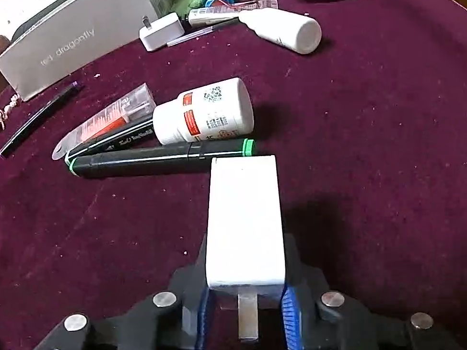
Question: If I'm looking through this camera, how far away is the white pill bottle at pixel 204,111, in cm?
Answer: It's roughly 15.8 cm from the lens.

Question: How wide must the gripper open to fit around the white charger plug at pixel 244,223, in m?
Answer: Probably around 0.024 m.

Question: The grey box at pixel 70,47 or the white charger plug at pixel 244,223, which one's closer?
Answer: The white charger plug is nearer.

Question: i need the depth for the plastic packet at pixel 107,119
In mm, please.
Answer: Roughly 217 mm.

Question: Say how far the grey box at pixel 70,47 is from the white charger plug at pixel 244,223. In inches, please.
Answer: It's about 15.5 in.

